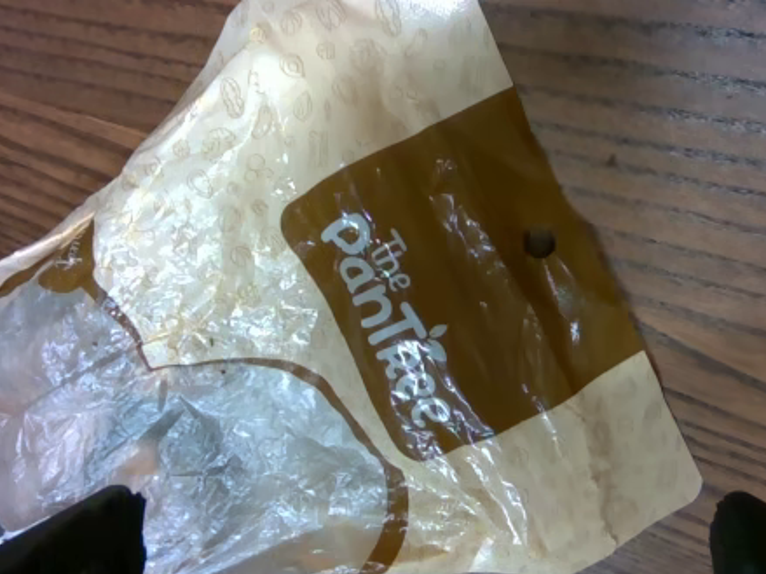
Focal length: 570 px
(1) Q: in the tool frame, how should the end effector translate to align with the packet located at [309, 341], in centimeters? Tell me briefly.
Solution: I'd say 3 centimetres left and 1 centimetre up.
(2) Ignoring left-right and up-down, how far ahead of the fingers along the gripper's pointing direction is the packet located at [309, 341], in centimeters? Tell me briefly.
Solution: Roughly 5 centimetres ahead of the tips.
